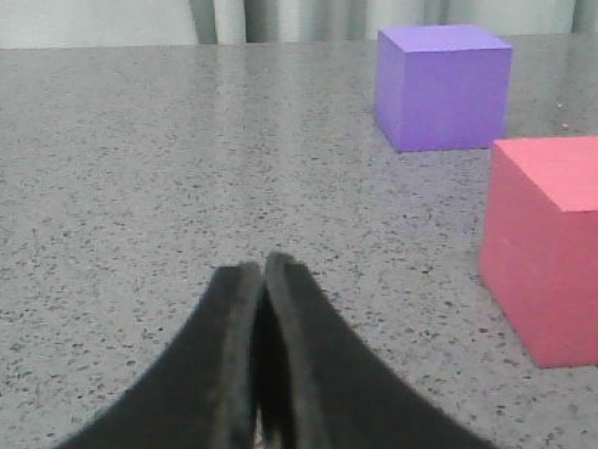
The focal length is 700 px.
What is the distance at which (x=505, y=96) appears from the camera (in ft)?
1.30

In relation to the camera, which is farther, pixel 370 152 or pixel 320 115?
pixel 320 115

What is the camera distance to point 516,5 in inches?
25.66

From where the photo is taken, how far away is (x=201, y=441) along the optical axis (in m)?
0.07

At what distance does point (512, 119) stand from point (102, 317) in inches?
11.76

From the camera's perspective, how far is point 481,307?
27.3 centimetres

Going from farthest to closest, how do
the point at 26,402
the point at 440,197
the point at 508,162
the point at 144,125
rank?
the point at 144,125
the point at 440,197
the point at 508,162
the point at 26,402

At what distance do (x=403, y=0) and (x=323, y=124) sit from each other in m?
0.25

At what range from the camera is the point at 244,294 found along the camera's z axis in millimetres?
106

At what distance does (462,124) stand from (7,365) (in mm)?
271

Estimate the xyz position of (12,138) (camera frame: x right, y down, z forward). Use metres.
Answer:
(-0.176, -0.052, 0.421)

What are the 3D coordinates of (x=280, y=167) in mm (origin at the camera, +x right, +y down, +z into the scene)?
(-10, -31, 385)

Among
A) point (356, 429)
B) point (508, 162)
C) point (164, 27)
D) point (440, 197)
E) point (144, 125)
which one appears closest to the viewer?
point (356, 429)

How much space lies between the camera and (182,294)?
0.28m

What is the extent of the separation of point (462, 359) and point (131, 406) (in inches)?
7.40

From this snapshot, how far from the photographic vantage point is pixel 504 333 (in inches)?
10.24

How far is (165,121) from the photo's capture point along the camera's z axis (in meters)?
0.45

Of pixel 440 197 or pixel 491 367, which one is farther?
pixel 440 197

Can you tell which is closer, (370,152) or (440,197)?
(440,197)

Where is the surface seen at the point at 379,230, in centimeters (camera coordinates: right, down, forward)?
(3.6, 0.2, 32.5)

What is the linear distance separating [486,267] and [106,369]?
148 mm

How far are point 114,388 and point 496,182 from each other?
6.09 inches

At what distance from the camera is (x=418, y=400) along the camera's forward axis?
0.08m
